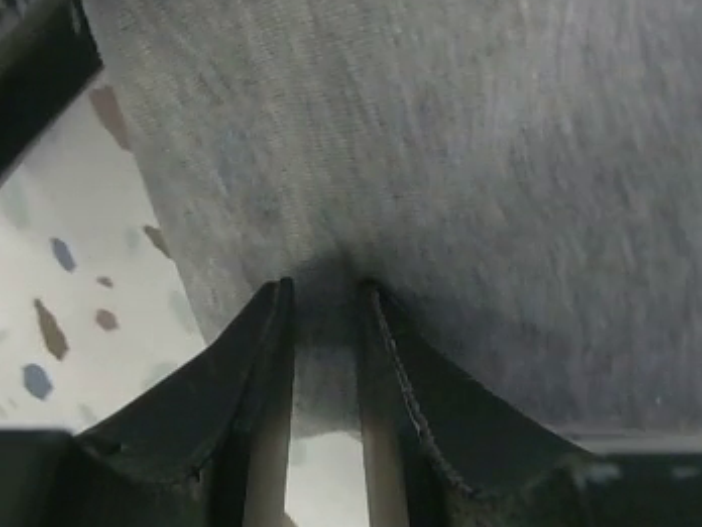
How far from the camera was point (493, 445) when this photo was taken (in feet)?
0.26

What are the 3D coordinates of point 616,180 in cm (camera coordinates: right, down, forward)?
(3.8, -1.2, 11.3)

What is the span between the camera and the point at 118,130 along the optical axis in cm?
17.6

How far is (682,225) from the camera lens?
11.1 cm

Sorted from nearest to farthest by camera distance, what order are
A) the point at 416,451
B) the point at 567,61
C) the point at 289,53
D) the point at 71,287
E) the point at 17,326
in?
1. the point at 416,451
2. the point at 567,61
3. the point at 289,53
4. the point at 71,287
5. the point at 17,326

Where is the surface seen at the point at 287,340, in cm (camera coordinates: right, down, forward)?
(-0.9, 1.1, 11.9)

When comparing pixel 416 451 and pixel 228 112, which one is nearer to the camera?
pixel 416 451

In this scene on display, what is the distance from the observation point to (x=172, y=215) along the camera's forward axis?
0.16 m

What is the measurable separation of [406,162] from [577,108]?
0.03m

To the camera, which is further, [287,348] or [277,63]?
[277,63]

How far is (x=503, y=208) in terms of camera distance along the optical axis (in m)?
0.12

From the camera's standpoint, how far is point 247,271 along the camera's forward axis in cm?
15.8

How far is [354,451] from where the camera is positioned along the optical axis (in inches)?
6.99

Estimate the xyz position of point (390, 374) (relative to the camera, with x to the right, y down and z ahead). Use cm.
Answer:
(0.5, 1.4, 10.1)

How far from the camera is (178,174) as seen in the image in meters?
0.16

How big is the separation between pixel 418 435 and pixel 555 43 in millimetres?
60

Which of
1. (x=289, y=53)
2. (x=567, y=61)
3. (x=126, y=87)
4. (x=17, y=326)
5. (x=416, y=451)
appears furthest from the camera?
(x=17, y=326)

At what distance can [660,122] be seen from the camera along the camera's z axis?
107mm

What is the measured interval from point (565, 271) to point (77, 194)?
12.4cm

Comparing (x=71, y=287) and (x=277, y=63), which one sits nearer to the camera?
(x=277, y=63)

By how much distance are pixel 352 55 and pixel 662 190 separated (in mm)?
52

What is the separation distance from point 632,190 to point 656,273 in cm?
1.3
